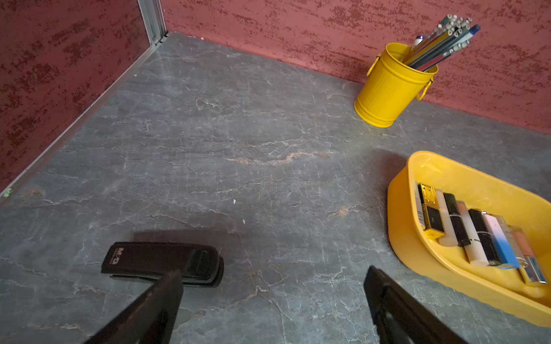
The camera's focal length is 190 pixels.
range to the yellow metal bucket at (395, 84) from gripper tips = 38.1 cm
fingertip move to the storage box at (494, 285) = right: 21.9 cm, then down: 9.3 cm, then forward: 6.0 cm
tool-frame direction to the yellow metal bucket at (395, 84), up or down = up
